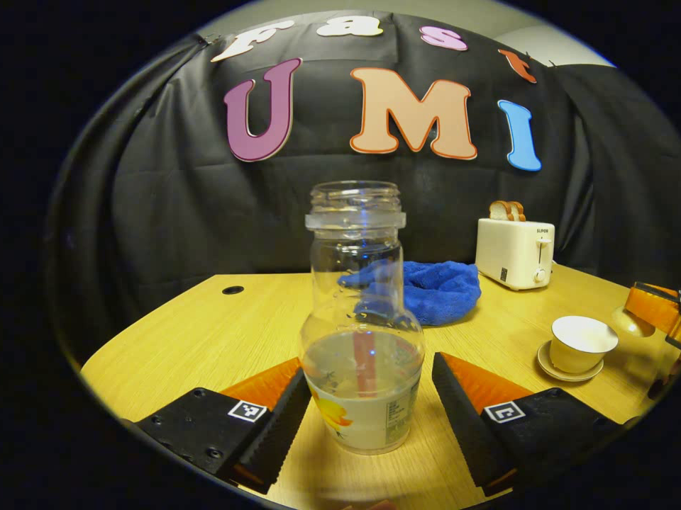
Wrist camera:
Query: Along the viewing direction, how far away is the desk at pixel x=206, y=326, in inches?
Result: Approx. 12.5 inches.
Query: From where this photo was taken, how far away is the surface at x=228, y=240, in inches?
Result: Approx. 22.1 inches.
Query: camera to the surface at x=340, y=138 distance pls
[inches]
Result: Approx. 19.1 inches.
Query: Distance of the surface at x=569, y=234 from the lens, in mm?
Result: Approx. 453 millimetres.
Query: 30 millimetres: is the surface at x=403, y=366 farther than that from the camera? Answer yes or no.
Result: Yes.
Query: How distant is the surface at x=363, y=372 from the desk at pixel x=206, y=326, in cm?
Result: Approx. 34.2 centimetres.
